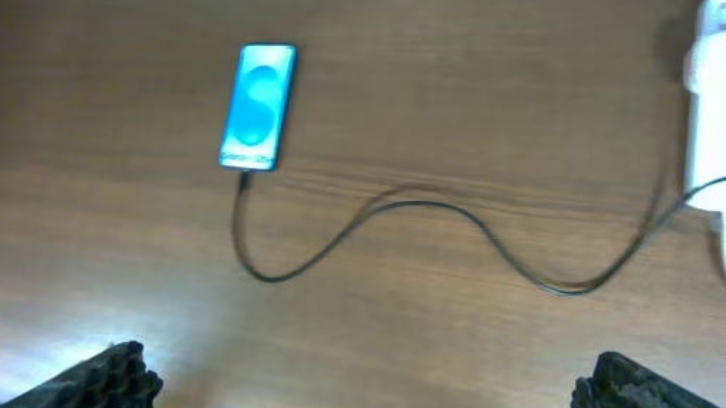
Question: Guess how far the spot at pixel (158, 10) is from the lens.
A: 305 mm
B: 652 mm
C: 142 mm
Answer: B: 652 mm

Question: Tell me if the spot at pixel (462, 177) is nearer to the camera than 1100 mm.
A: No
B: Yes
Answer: B: Yes

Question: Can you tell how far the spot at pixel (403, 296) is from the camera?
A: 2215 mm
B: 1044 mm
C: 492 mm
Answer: C: 492 mm

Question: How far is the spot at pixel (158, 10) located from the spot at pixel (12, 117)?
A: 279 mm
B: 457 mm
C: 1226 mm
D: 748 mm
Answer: A: 279 mm

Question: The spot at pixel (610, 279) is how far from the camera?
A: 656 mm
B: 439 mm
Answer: B: 439 mm

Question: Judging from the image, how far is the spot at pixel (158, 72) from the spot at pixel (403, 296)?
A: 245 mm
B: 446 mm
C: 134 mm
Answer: B: 446 mm

